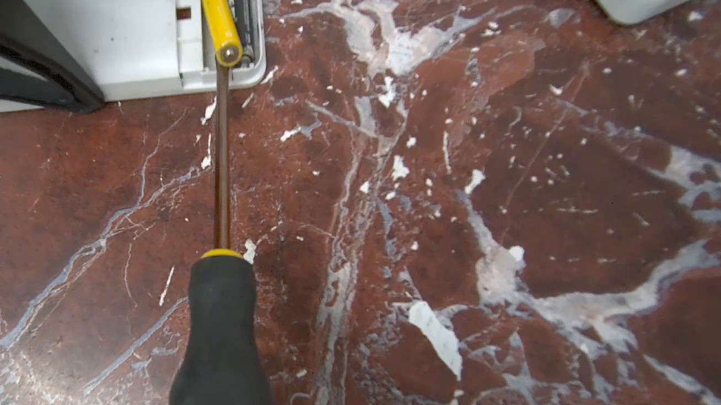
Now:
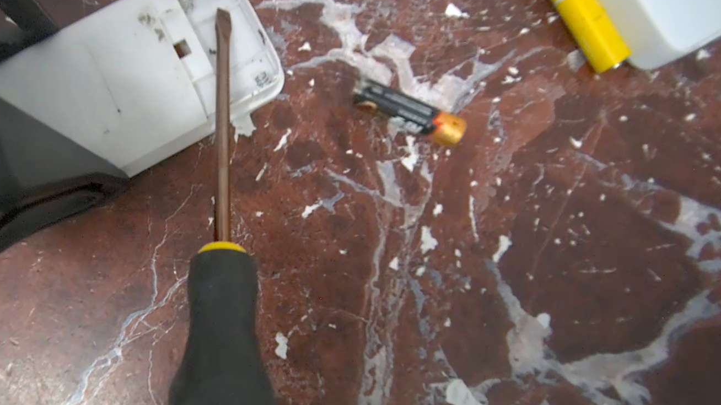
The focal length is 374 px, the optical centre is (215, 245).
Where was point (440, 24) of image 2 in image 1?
out of view
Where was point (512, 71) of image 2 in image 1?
[492, 26]
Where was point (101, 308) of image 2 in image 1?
[93, 204]
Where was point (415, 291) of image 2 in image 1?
[383, 214]
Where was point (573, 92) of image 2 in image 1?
[554, 45]
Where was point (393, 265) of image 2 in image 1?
[364, 188]
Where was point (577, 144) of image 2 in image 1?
[557, 92]
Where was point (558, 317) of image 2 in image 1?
[533, 252]
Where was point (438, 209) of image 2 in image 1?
[411, 141]
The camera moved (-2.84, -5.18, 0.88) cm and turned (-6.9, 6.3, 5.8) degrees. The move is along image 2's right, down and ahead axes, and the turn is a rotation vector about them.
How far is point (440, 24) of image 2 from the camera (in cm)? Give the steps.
Same point in image 1: out of view, so can't triangulate
Depth ~ 14.9 cm
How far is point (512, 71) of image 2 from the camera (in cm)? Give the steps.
Same point in image 1: (492, 26)
Lens distortion: small, but non-square pixels can throw off triangulation
Depth ~ 14.8 cm
